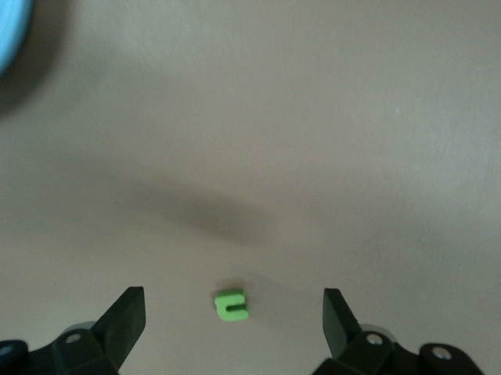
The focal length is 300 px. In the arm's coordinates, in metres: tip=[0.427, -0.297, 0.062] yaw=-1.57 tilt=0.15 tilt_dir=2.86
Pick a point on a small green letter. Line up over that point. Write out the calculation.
Small green letter: at (230, 301)
Going straight down, the gripper lands at: (243, 250)
Error right in the image ≈ -0.011 m
Error up in the image ≈ -0.040 m
Image right, in the arm's axes = (cos(yaw), sin(yaw)) = (cos(-1.57), sin(-1.57)) = (0.001, -1.000)
Image up, in the arm's axes = (-sin(yaw), cos(yaw)) = (1.000, 0.001)
Move = error right · image right + error up · image up = -0.011 · (0.001, -1.000) + (-0.040) · (1.000, 0.001) = (-0.040, 0.011) m
Target = tip + move = (0.427, -0.297) + (-0.040, 0.011) = (0.387, -0.286) m
Length of the move = √((-0.040)² + 0.011²) = 0.041 m
Lined up before the move (within 0.02 m)? 0.041 ≥ 0.02, so no
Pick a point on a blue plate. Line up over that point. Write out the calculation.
Blue plate: at (12, 23)
Going straight down, the gripper lands at: (243, 250)
Error right in the image ≈ -0.124 m
Error up in the image ≈ 0.154 m
Image right, in the arm's axes = (cos(yaw), sin(yaw)) = (cos(-1.57), sin(-1.57)) = (0.001, -1.000)
Image up, in the arm's axes = (-sin(yaw), cos(yaw)) = (1.000, 0.001)
Move = error right · image right + error up · image up = -0.124 · (0.001, -1.000) + 0.154 · (1.000, 0.001) = (0.154, 0.124) m
Target = tip + move = (0.427, -0.297) + (0.154, 0.124) = (0.581, -0.173) m
Length of the move = √(0.154² + 0.124²) = 0.198 m
Lined up before the move (within 0.02 m)? 0.198 ≥ 0.02, so no
